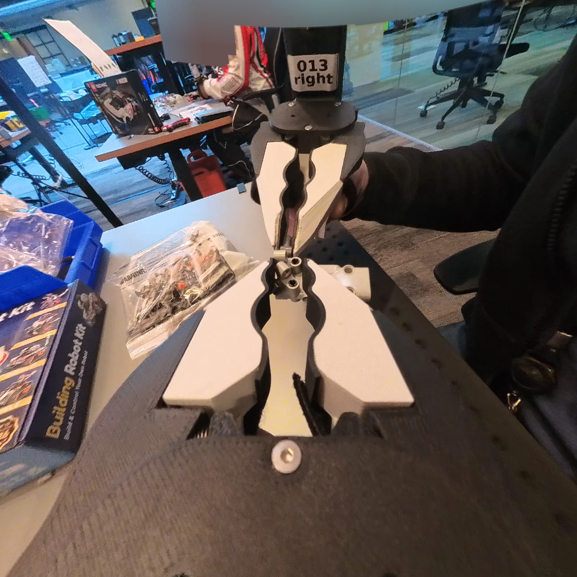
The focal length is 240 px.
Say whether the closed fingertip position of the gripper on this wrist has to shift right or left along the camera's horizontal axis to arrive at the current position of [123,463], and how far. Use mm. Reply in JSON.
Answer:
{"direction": "left", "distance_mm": 35}

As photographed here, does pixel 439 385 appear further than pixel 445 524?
Yes

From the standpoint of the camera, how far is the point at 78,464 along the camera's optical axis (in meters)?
0.05

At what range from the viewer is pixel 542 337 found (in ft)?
0.68

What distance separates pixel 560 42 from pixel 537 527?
16.785ft

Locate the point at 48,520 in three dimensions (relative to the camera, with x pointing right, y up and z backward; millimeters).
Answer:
(-44, -43, -44)

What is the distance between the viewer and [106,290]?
0.42 m

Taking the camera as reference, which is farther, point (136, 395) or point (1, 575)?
point (1, 575)

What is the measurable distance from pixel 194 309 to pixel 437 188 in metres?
0.34

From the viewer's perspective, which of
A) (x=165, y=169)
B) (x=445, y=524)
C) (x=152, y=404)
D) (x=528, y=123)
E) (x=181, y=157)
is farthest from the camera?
(x=165, y=169)

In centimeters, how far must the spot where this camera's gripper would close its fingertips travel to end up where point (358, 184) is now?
17.0

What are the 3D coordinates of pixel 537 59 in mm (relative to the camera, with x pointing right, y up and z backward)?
(2817, 2589, -2735)

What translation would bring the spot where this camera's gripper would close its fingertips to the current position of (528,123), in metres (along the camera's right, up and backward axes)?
(0.256, 0.160, -0.106)

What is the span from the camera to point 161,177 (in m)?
2.55

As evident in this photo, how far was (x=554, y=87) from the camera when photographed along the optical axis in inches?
9.02

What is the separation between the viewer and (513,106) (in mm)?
2148

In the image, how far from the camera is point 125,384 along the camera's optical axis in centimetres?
6.7

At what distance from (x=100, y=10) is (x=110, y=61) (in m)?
4.73

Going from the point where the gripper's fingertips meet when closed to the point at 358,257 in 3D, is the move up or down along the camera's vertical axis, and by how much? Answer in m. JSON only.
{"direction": "up", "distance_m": 0.026}

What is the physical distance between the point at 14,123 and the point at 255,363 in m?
4.00

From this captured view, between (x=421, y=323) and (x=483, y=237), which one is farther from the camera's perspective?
(x=483, y=237)

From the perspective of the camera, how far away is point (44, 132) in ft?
3.46

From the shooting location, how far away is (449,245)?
51.39 inches

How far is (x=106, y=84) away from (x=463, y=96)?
2866mm

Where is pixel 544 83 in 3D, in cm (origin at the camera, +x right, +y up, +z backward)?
(25.4, 20.4, -24.0)

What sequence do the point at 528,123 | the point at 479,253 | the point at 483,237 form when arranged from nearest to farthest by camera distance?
the point at 528,123 → the point at 479,253 → the point at 483,237

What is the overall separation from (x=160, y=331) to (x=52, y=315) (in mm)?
147
